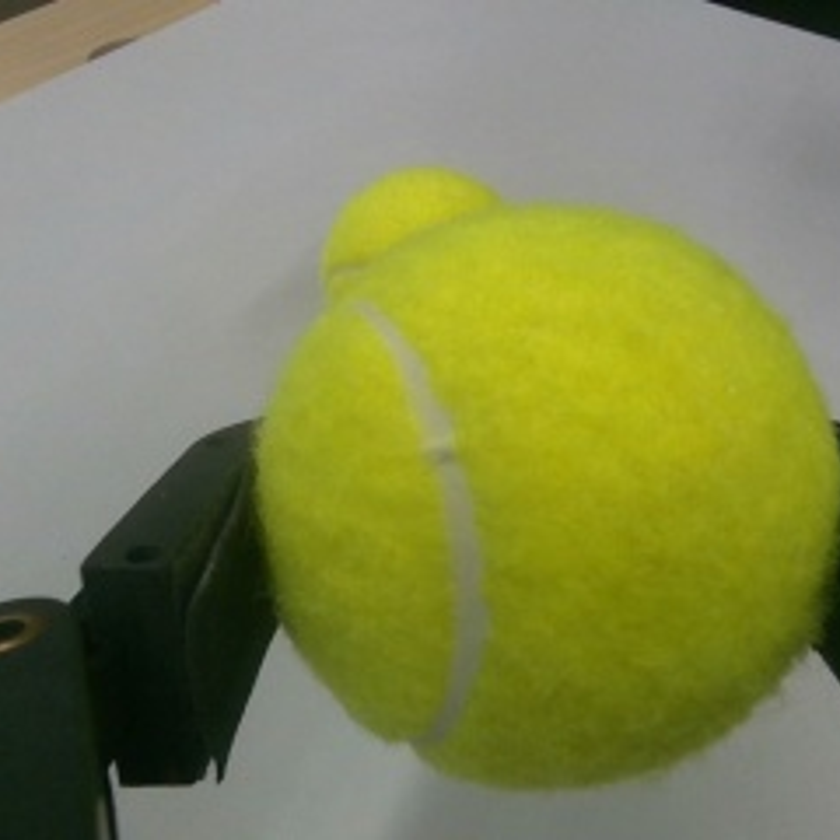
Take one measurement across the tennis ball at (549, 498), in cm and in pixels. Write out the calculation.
Physical span ~ 5.8 cm
Endpoints: (549, 208), (549, 785)
Span in the image = 785 - 208 = 577 px
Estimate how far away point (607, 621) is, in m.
0.066
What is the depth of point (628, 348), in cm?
6.5
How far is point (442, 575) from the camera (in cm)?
6.8
